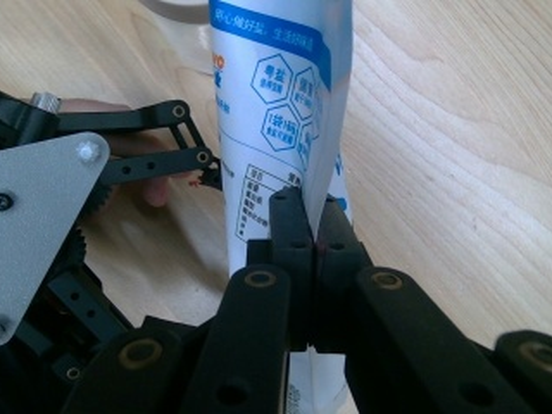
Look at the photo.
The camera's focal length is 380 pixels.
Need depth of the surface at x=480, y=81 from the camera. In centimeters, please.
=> 24.0 cm.
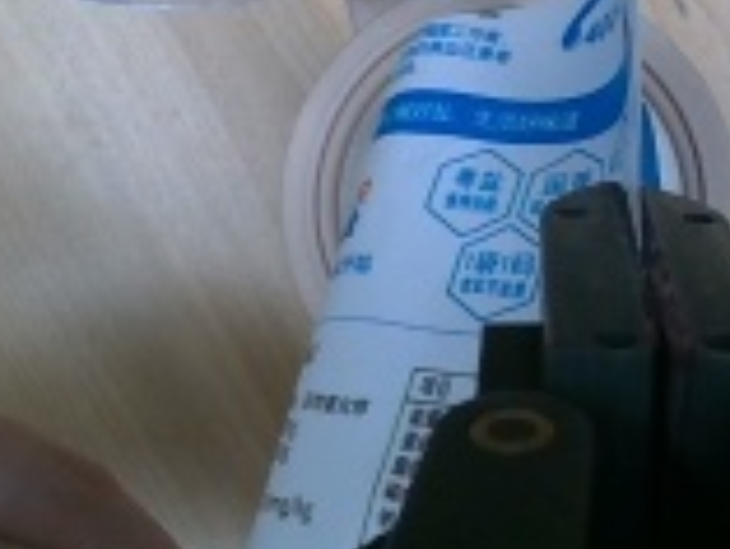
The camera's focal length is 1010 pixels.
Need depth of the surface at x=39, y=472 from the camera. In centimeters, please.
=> 18.2 cm.
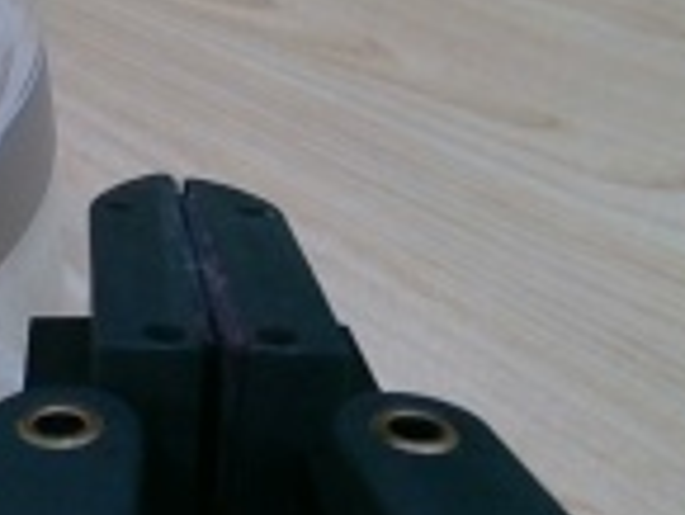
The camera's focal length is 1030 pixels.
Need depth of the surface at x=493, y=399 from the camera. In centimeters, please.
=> 20.9 cm.
